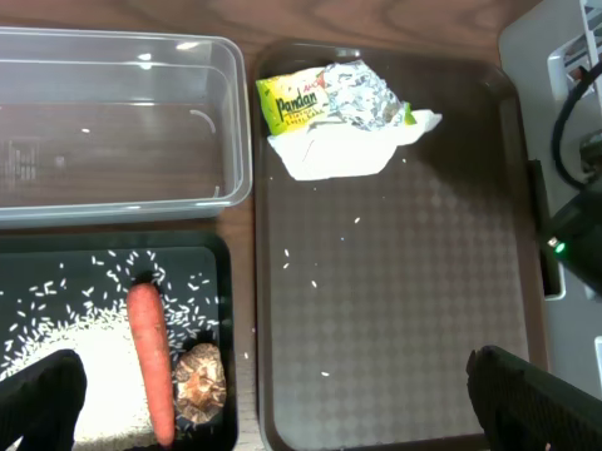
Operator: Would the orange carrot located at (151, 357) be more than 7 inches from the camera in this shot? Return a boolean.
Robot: true
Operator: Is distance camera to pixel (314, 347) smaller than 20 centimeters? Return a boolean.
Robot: false
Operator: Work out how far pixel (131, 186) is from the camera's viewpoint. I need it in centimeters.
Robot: 36.3 centimeters
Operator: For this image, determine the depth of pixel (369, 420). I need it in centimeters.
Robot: 38.1 centimeters
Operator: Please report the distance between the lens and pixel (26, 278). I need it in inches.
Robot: 12.9 inches
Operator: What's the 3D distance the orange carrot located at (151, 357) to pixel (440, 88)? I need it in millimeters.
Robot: 404 millimeters
